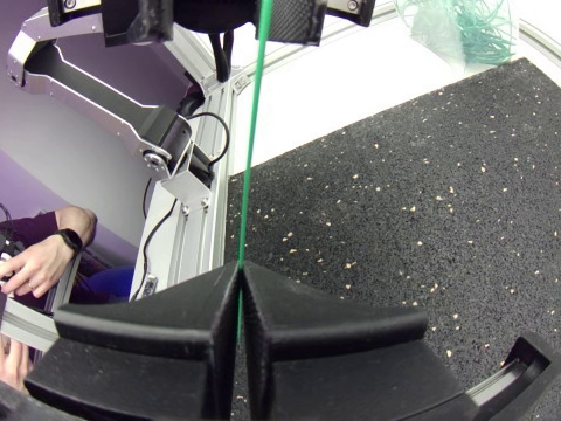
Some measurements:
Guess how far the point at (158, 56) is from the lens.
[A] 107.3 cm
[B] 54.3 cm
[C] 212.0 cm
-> C
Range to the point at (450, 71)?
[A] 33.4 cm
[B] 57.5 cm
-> A
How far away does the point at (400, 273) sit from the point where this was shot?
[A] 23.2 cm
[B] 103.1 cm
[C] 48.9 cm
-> A
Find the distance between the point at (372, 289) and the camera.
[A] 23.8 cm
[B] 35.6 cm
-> A
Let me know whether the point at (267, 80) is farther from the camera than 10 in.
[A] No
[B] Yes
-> B
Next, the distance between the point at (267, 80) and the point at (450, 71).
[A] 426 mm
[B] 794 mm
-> A
